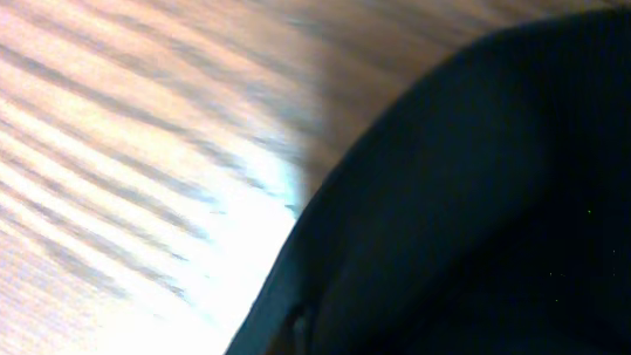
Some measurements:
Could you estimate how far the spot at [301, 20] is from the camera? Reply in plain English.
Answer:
The z-distance from the camera to the spot at [301, 20] is 8.2 centimetres.
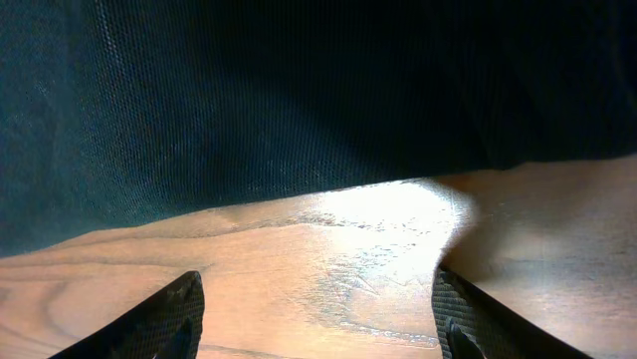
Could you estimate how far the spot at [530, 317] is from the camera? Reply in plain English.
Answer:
The z-distance from the camera to the spot at [530, 317] is 9.2 centimetres.
